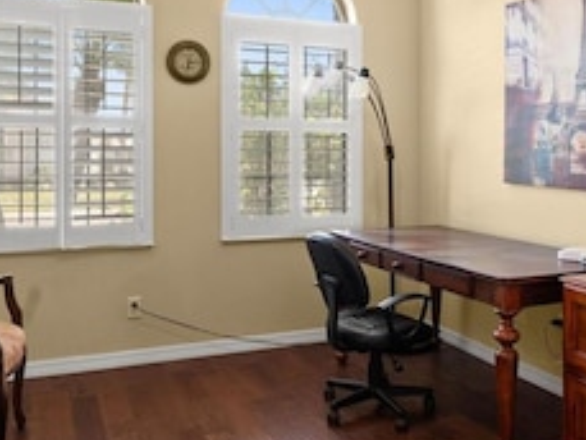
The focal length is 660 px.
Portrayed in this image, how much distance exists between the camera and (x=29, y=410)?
338cm

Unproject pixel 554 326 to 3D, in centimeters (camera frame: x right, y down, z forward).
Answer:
(136, 54, 340)

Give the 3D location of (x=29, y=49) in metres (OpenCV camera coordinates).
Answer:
(-1.43, -0.95, 3.67)

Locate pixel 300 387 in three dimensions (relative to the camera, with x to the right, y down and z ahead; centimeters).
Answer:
(6, 87, 360)

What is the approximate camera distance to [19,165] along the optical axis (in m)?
3.72

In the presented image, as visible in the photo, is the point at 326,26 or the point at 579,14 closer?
the point at 579,14

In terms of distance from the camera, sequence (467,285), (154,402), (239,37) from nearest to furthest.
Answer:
(467,285), (154,402), (239,37)

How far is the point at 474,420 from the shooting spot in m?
3.15

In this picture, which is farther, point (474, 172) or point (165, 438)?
point (474, 172)

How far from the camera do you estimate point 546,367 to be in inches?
138

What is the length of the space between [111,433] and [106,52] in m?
2.05

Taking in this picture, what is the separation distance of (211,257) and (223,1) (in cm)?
157

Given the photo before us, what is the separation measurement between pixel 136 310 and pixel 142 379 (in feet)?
1.35

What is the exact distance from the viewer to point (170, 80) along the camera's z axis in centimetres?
393

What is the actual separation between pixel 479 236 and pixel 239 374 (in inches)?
61.8

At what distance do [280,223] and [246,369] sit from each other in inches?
36.5

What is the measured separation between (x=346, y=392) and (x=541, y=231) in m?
1.32

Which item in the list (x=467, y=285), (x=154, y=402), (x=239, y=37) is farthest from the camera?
(x=239, y=37)

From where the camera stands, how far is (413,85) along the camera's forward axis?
4519 mm

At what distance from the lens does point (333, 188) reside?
4.42m

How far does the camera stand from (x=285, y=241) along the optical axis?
4.29 metres

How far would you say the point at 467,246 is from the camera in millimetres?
3383
